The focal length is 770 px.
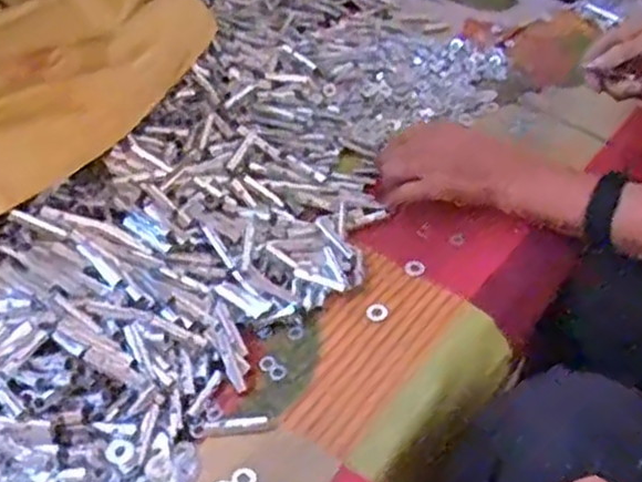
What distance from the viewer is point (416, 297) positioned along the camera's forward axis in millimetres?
617

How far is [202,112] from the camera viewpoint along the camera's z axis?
70.1cm

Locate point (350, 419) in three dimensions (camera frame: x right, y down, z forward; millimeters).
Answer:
(21, 129, 551)

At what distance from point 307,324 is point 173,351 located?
4.14 inches

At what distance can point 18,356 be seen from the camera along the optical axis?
51.9 centimetres

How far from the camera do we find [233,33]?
793 mm

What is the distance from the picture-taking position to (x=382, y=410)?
561 millimetres

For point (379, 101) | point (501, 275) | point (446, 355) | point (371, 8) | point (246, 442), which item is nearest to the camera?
point (246, 442)

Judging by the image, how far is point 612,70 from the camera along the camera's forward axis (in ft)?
2.417

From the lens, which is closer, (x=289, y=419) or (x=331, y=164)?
(x=289, y=419)

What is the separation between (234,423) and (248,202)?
21.5 centimetres

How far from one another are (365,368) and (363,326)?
0.117ft

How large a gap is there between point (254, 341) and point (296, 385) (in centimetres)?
4.8

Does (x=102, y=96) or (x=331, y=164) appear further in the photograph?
(x=331, y=164)

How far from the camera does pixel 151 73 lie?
67.3cm

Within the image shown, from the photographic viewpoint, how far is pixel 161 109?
0.677 metres

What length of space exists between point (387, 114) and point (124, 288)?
0.347m

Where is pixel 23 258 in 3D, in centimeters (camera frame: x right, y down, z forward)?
(-21.3, 1.3, 56.0)

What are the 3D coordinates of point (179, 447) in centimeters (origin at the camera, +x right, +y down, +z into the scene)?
(-9.6, 14.1, 52.6)

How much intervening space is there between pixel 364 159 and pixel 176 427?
0.316 metres

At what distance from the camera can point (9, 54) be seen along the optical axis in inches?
23.31

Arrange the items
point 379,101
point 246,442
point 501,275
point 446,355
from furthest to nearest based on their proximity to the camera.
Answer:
1. point 379,101
2. point 501,275
3. point 446,355
4. point 246,442

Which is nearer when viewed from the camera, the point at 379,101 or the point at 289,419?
the point at 289,419
